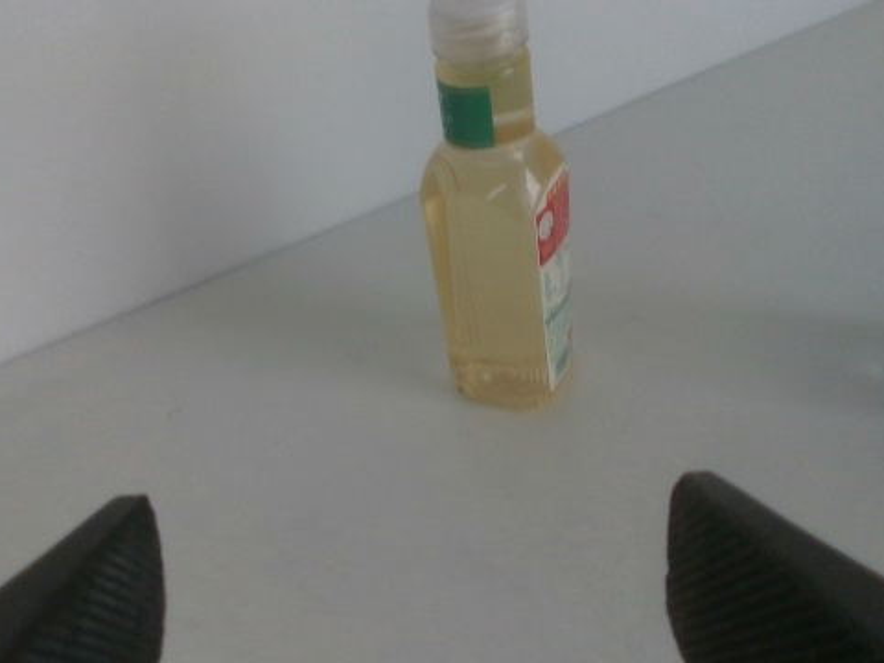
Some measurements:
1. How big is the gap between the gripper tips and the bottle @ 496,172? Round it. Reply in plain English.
The gap between the jaw tips and the bottle @ 496,172 is about 26 cm.
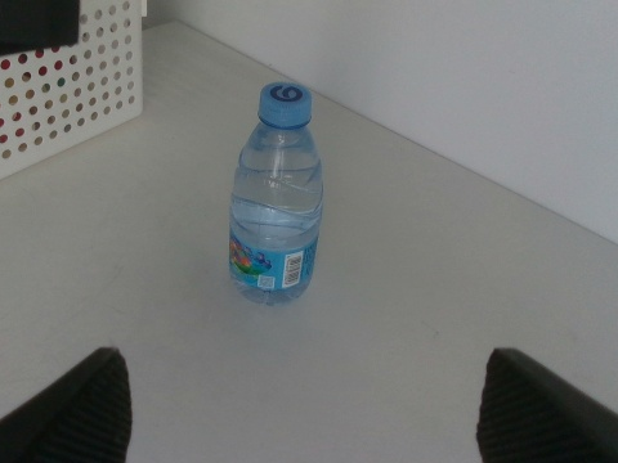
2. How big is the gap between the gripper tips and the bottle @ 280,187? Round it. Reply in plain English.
The gap between the jaw tips and the bottle @ 280,187 is about 25 cm.
